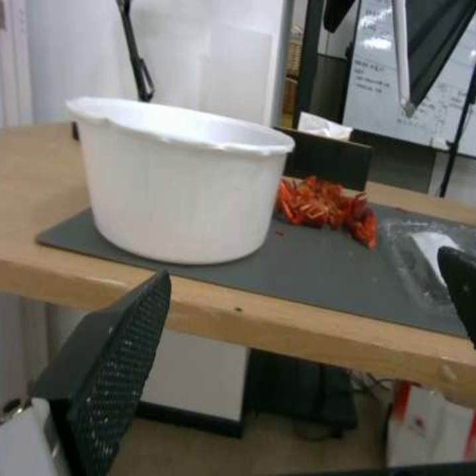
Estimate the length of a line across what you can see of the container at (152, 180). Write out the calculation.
Actual span ~ 17.5 cm
Edges: (85, 167), (273, 204)
Apparent span = sqrt((273 - 85)**2 + (204 - 167)**2) = 192 px
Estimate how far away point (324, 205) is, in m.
0.479
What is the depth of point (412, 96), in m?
1.072
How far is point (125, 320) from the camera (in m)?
0.088
